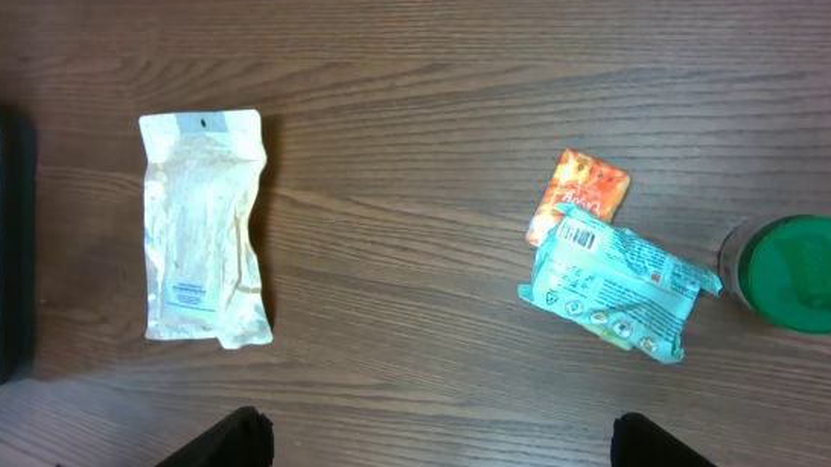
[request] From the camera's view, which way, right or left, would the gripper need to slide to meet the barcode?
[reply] Right
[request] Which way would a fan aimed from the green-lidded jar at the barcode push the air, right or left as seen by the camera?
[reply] Left
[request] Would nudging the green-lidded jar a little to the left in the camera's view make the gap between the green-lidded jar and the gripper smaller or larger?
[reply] Smaller
